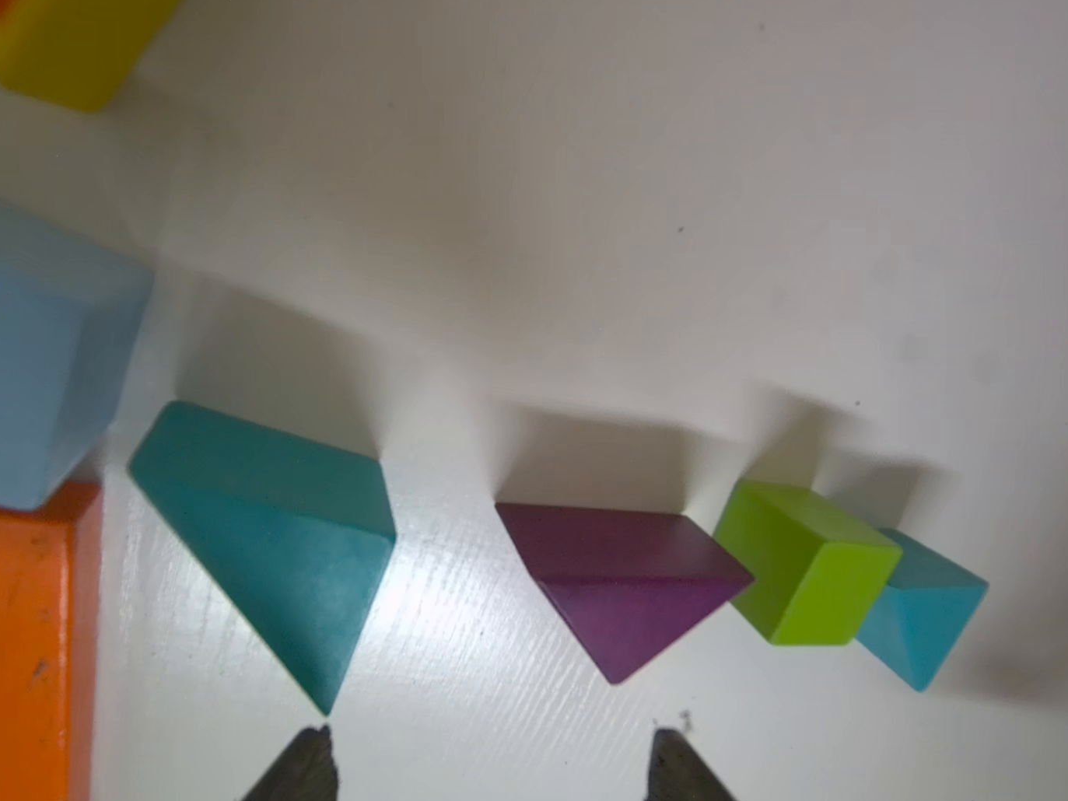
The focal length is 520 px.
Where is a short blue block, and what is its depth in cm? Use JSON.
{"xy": [925, 606], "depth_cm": 14.8}
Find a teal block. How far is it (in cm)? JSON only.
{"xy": [271, 503], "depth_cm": 8.4}
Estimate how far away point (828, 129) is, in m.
0.113
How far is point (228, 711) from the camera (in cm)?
13.1
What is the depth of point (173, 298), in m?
0.092
